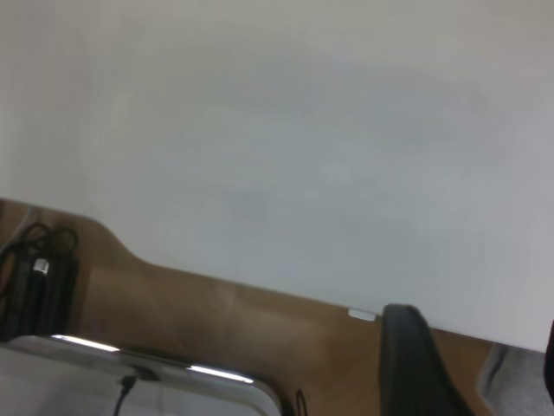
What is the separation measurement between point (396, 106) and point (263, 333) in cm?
106.1

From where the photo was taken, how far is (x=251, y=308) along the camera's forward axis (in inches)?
55.39

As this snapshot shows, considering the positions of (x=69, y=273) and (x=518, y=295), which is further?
(x=69, y=273)

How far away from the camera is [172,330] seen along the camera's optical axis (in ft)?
4.637

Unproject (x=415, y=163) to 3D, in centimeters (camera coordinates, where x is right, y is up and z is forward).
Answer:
(11.2, 3.8, 41.3)

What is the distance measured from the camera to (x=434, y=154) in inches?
16.27

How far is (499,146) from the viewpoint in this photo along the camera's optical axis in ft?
1.352

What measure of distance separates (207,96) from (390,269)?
0.658 ft

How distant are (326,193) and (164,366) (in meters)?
0.493

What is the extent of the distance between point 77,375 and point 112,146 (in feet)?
1.407

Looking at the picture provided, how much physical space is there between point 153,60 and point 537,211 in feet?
1.067

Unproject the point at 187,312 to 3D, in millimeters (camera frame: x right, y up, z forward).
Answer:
(-228, -269, 1419)

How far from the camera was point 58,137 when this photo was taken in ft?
1.409

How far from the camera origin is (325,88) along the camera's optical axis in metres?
0.427

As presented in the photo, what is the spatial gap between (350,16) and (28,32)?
26.9 cm

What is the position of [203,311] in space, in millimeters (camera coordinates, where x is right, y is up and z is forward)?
(-184, -266, 1416)

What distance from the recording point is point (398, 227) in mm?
405

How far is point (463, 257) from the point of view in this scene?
399 mm

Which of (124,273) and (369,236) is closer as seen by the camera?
(369,236)

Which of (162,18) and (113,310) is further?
(113,310)

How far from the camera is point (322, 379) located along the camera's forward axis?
4.472 ft
